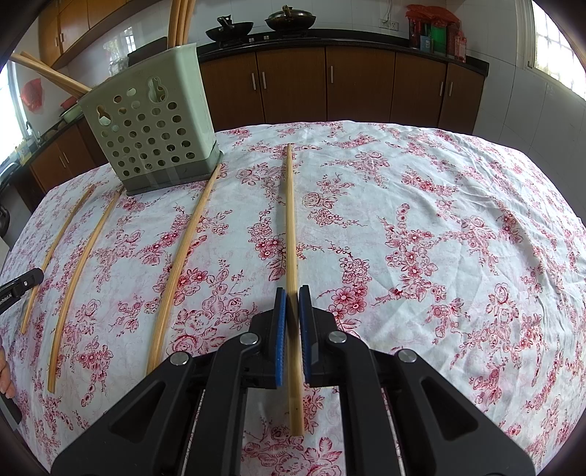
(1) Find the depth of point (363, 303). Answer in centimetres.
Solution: 12.5 centimetres
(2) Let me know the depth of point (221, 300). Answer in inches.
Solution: 5.2 inches
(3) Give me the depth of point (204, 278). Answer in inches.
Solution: 5.7 inches
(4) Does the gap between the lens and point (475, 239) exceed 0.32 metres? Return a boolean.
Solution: false
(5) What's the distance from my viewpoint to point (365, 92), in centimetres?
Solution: 109.1 centimetres
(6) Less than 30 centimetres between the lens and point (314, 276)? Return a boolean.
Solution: true
